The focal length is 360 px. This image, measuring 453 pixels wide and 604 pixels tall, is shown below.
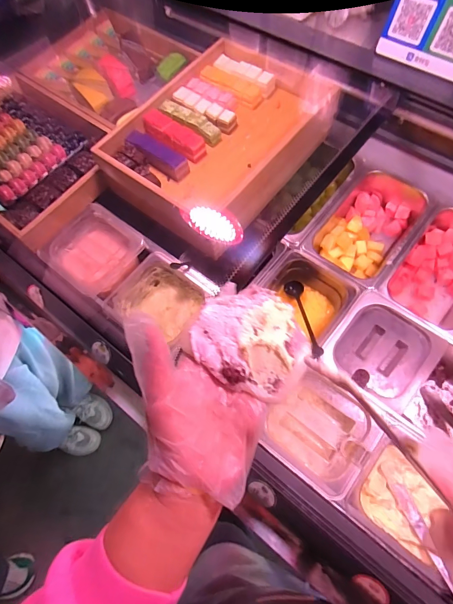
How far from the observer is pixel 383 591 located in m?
0.472

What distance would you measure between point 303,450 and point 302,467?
54mm

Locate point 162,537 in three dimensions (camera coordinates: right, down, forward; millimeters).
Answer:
(-49, 180, 276)

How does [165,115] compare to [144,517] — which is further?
[165,115]

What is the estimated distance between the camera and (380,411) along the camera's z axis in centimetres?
57.1

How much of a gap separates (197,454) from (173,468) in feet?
0.065

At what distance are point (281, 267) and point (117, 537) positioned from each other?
0.521 m

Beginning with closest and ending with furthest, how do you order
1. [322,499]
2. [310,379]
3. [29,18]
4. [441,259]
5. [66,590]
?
[66,590]
[322,499]
[310,379]
[441,259]
[29,18]

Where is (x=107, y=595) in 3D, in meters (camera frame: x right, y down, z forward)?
(-0.088, 0.218, 0.268)

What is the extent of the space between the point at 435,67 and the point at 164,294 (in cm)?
63.8

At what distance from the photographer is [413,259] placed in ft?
2.368

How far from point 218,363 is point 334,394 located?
34.7 cm

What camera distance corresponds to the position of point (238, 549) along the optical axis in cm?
64.9

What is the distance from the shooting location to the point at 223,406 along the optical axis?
0.307 meters

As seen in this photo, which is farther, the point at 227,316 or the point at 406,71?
the point at 406,71

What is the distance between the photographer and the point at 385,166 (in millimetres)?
761

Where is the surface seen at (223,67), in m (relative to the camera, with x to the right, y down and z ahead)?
(-0.006, -0.505, 0.779)

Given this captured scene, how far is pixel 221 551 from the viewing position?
2.127 feet

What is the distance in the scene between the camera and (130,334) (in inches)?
10.67

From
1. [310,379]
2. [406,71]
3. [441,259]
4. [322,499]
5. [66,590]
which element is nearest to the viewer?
[66,590]

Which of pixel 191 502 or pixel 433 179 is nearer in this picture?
pixel 191 502

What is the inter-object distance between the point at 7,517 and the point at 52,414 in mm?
549

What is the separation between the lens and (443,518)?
8.74 inches
